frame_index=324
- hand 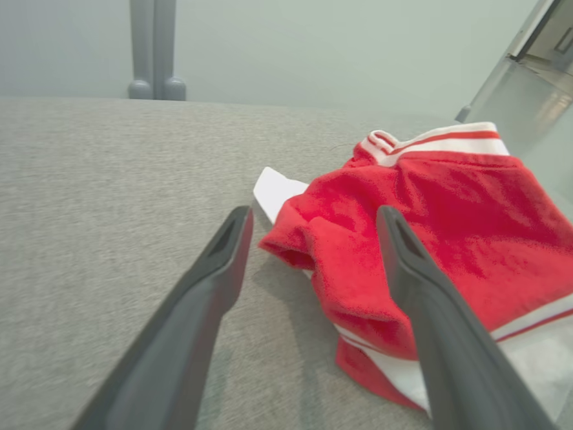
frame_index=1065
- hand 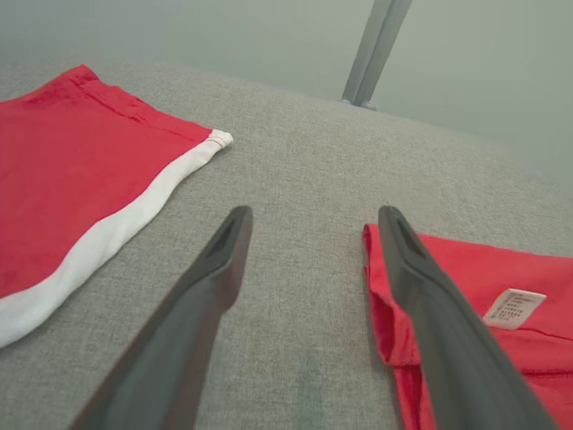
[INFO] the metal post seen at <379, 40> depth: 61.6 centimetres.
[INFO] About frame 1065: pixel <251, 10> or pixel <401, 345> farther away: Pixel <251, 10>.
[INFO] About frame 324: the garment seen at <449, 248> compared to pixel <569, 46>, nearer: The garment seen at <449, 248>.
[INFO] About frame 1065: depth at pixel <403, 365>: 15.9 centimetres.
